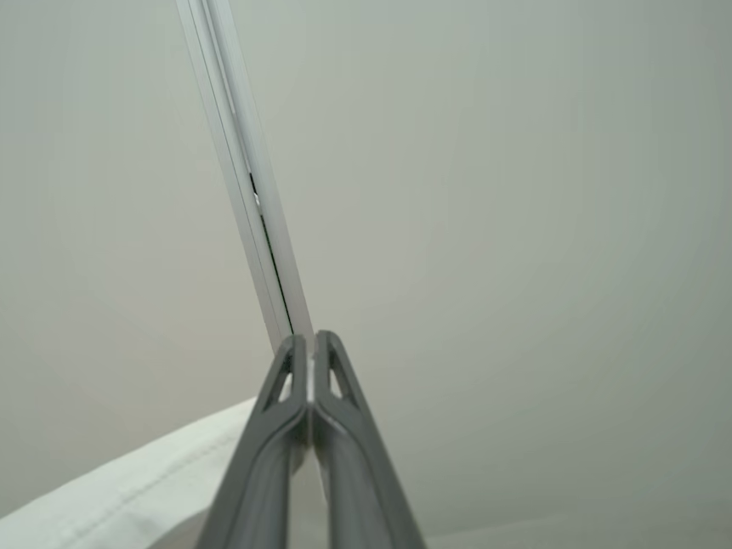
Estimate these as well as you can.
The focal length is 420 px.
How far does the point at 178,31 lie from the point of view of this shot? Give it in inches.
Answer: 23.5 in.
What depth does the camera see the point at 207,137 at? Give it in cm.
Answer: 61.5 cm.
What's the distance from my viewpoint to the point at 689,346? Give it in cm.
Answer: 67.4 cm.
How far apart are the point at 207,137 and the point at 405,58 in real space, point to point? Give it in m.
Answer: 0.305 m.
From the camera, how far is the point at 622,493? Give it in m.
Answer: 0.683 m.
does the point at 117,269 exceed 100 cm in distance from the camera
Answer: No.
